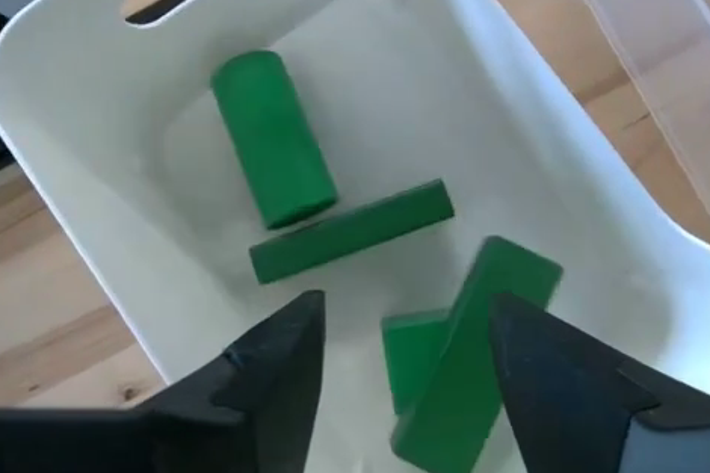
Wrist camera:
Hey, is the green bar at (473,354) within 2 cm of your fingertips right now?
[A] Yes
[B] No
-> [B]
